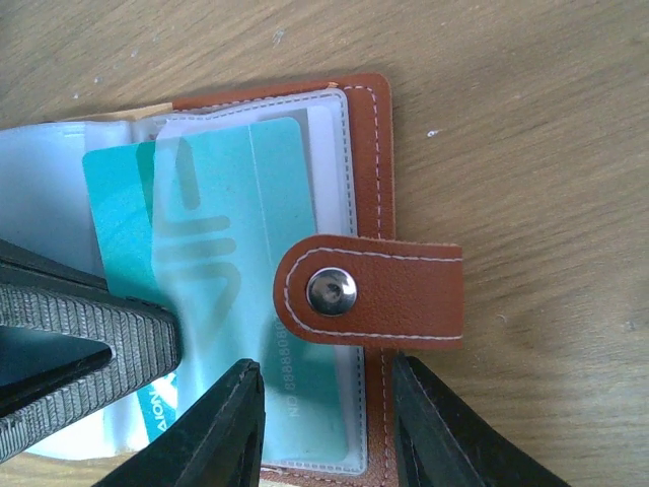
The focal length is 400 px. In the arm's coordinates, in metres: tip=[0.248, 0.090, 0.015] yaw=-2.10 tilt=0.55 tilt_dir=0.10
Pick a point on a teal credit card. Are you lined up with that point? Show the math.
Teal credit card: pixel (197, 230)
Spot straight below the gripper: (328, 381)
Error right in the picture ≈ -0.031 m
Error up in the picture ≈ 0.037 m
Picture right, in the arm's axes = (cos(yaw), sin(yaw)) = (cos(-2.10), sin(-2.10)) = (-0.505, -0.863)
Picture up, in the arm's axes = (-sin(yaw), cos(yaw)) = (0.863, -0.505)
Move = error right × picture right + error up × picture up = -0.031 × (-0.505, -0.863) + 0.037 × (0.863, -0.505) = (0.048, 0.008) m
Target = tip + move = (0.248, 0.090) + (0.048, 0.008) = (0.296, 0.098) m
Length of the move = √(0.048² + 0.008²) = 0.049 m
Lined up (within 0.02 m)? 0.049 ≥ 0.02, so no
